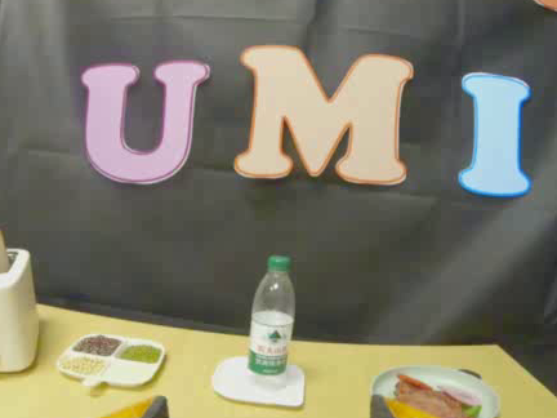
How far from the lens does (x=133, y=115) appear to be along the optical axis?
0.854 meters

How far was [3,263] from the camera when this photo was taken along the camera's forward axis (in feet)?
1.801

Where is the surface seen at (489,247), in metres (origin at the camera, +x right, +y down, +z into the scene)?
(0.472, 0.091, 0.861)

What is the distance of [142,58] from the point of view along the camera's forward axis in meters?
0.847

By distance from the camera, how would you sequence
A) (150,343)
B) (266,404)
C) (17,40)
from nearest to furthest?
(266,404)
(150,343)
(17,40)

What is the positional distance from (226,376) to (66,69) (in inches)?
32.44

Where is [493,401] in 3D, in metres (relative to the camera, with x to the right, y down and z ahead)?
(0.336, 0.339, 0.533)

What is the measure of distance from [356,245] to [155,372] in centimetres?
49.3

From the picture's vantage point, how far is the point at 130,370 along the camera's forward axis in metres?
0.583

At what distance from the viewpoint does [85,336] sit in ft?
2.336

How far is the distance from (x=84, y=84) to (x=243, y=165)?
16.90 inches

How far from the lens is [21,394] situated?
46.5 cm

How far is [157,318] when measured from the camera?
34.47 inches

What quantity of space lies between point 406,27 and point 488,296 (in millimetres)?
721

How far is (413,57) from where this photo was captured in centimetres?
85.4

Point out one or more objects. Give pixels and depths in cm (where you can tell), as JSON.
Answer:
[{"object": "water bottle", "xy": [271, 318]}, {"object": "white coaster", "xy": [252, 388], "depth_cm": 59.4}]

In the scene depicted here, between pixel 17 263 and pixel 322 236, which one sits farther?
pixel 322 236

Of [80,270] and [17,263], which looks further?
[80,270]
